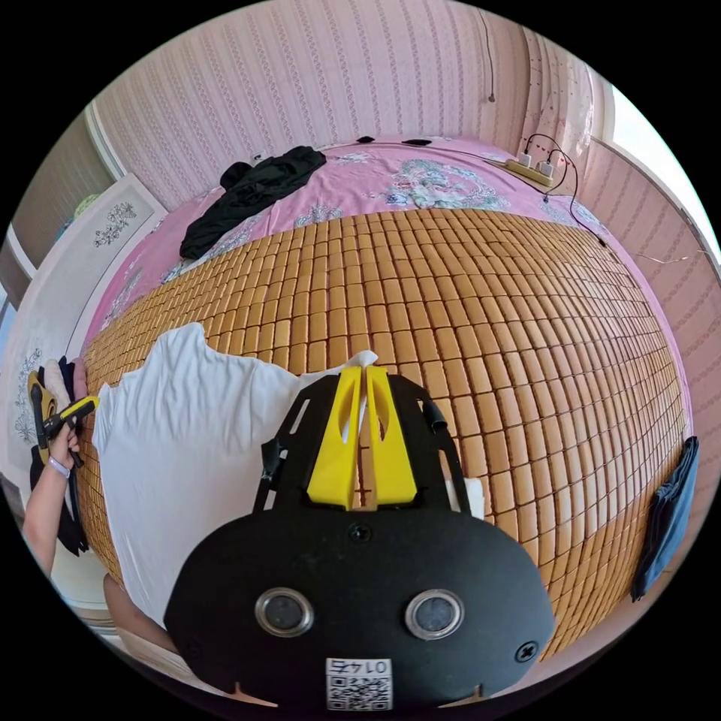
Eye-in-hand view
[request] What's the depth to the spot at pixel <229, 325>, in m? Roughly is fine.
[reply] 0.25 meters from the camera.
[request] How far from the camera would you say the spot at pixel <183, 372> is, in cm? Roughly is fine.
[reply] It's 23 centimeters away.
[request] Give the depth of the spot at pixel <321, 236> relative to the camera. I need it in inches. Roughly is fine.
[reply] The depth is 12 inches.
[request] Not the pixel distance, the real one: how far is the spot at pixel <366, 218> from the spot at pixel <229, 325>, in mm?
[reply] The distance is about 279 millimeters.
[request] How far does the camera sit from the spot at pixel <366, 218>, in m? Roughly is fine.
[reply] 0.31 meters.
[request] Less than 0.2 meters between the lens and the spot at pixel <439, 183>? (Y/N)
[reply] N
